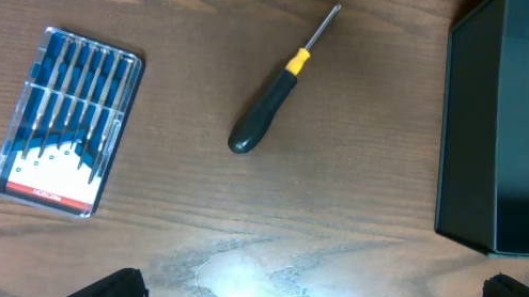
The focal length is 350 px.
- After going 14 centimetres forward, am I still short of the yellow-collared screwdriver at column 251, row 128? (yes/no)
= yes
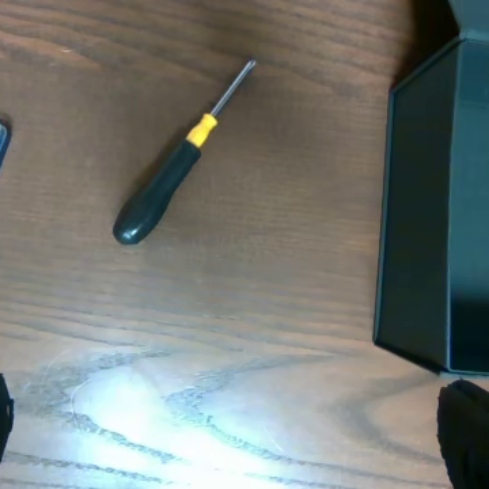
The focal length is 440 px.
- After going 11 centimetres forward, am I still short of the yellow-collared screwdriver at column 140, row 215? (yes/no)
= yes
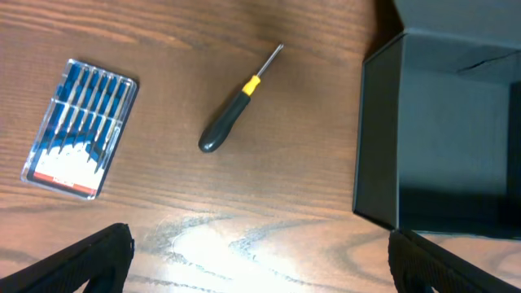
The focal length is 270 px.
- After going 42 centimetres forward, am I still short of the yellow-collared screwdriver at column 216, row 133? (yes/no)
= no
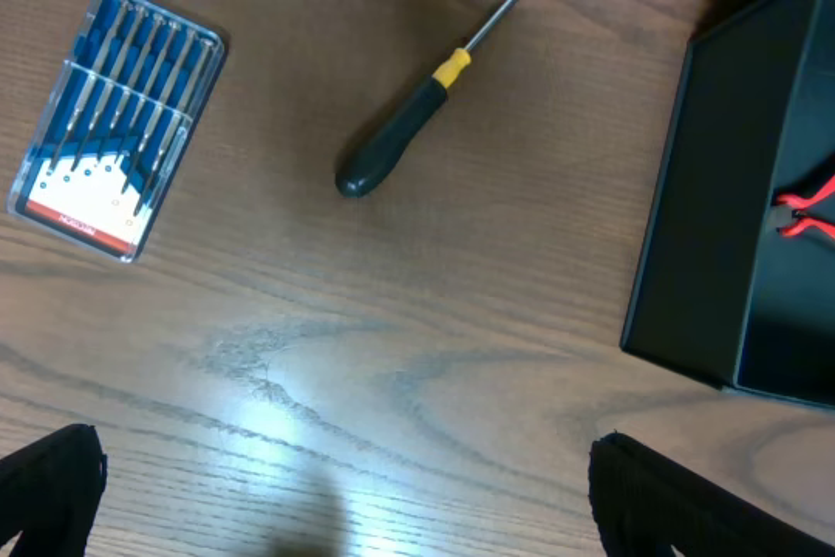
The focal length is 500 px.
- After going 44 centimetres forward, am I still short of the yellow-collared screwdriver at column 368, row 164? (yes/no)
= no
